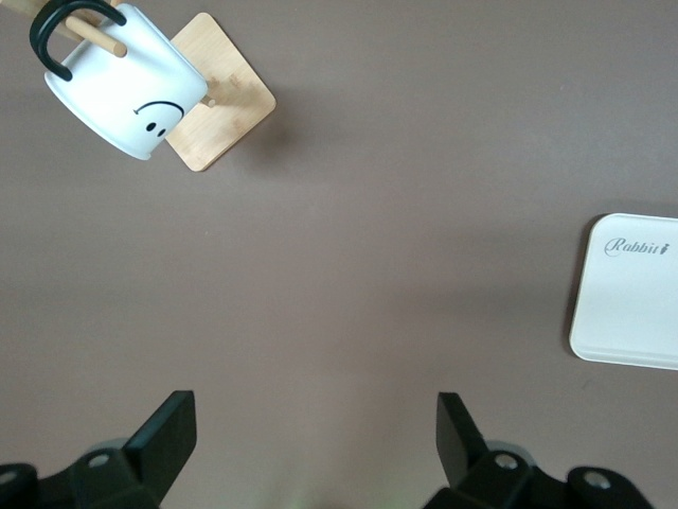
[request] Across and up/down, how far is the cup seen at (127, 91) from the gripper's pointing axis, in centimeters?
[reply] left by 15.3 centimeters and up by 17.6 centimeters
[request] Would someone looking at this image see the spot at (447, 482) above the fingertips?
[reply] no
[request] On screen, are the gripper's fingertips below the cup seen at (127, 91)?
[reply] yes
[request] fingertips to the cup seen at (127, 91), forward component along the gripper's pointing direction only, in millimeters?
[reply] about 160 millimeters
